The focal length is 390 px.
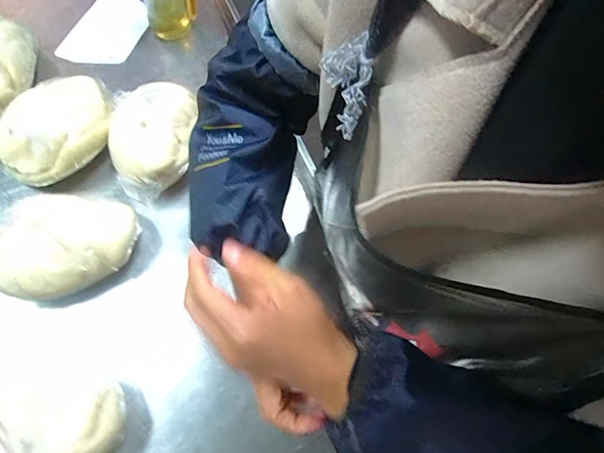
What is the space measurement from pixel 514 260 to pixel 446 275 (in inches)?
1.98

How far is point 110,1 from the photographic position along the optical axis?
73.9 centimetres

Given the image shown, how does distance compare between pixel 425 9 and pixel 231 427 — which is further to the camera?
pixel 231 427

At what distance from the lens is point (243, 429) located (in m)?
0.49

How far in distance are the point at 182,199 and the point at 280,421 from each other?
39.8 centimetres

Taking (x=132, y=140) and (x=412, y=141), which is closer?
(x=412, y=141)

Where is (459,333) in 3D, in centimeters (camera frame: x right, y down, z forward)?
(10.9, 7.5, 28.9)

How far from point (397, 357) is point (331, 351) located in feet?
0.13

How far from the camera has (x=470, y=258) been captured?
26.4cm

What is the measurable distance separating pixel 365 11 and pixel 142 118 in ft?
1.26

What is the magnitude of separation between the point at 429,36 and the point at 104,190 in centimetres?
52.4

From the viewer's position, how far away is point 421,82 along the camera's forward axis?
0.21 meters

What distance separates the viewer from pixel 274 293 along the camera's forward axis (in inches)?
9.99

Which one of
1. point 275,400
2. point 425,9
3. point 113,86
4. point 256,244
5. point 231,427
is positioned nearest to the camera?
point 425,9

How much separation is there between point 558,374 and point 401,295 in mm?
107

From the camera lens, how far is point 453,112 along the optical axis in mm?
205

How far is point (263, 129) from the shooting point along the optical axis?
13.34 inches

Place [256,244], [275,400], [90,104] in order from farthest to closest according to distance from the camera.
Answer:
[90,104]
[256,244]
[275,400]

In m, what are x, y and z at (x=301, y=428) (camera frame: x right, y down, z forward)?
(-0.001, 0.154, 0.301)

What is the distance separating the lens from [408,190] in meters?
0.18

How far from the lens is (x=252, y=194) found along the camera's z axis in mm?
322

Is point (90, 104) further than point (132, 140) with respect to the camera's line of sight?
Yes

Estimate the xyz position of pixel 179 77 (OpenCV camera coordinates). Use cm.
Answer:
(-22.1, -26.8, 68.7)
